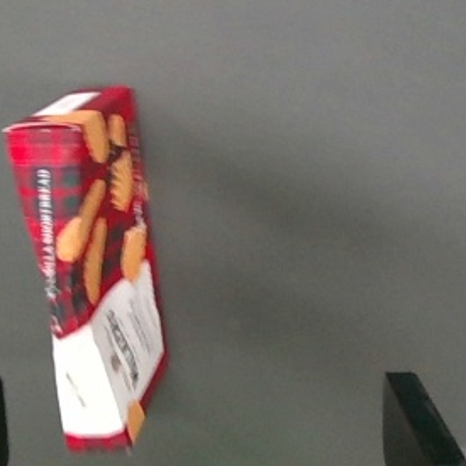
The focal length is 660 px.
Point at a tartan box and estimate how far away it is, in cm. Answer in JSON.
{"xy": [73, 153], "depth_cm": 35.5}
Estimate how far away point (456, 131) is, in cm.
42.5
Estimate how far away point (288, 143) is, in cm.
44.0
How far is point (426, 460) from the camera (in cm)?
11.3
